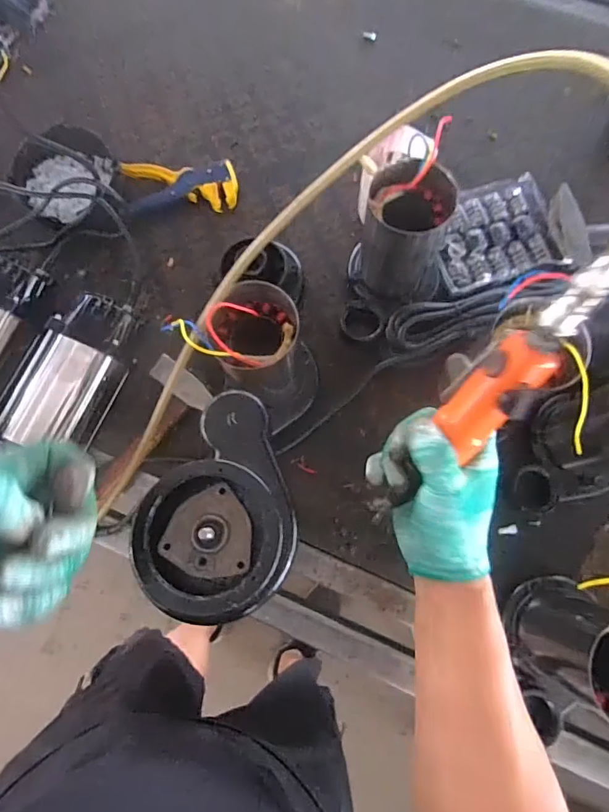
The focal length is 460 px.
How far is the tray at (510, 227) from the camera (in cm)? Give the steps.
Edges: (440, 273), (555, 240)
True size ≈ 16.5 cm
Size in the image = sqrt((555 - 440)^2 + (273 - 240)^2) = 120 px
Depth = focal length * true size / size in the image = 460 * 16.5 / 120 = 63.2 cm
